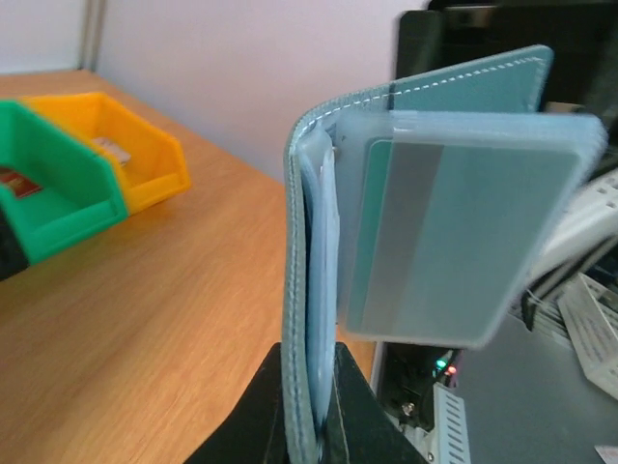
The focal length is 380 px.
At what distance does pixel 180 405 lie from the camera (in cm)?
32.6

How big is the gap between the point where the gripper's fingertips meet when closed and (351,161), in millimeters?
52

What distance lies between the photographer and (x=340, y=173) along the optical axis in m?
0.10

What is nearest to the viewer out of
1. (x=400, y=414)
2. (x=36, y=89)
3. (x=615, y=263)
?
(x=400, y=414)

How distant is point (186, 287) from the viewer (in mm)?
431

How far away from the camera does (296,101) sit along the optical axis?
0.69 m

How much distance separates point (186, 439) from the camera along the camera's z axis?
0.31 meters

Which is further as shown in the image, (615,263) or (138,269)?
(615,263)

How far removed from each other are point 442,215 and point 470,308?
3.9 centimetres

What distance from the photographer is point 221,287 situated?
45.5cm

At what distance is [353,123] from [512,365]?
63.0 cm

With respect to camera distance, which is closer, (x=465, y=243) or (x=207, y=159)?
(x=465, y=243)

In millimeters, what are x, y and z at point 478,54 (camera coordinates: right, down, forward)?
(83, -84, 180)

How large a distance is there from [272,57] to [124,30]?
12.22 inches

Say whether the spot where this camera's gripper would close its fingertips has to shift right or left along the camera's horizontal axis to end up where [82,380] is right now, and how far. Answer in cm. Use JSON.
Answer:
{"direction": "left", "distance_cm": 18.4}

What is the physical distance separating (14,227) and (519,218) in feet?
1.25

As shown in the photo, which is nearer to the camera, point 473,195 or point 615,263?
point 473,195

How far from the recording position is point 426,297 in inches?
4.77

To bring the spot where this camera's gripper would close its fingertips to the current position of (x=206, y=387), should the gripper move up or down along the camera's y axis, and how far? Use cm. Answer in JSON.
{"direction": "down", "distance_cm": 11.3}

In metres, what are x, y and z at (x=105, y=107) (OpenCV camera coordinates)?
(-0.283, -0.171, 0.530)

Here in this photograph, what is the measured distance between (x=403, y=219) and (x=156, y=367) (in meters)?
0.32

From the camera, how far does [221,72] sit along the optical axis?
70.3 cm

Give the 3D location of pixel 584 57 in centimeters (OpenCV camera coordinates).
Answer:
(11.6, -7.1, 15.6)

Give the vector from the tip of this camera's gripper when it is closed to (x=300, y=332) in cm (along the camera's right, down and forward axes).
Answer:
(-0.2, -1.4, -2.4)

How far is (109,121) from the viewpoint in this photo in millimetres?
536

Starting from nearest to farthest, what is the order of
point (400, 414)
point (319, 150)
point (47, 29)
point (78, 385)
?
1. point (319, 150)
2. point (78, 385)
3. point (400, 414)
4. point (47, 29)

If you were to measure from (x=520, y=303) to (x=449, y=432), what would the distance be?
40.8 centimetres
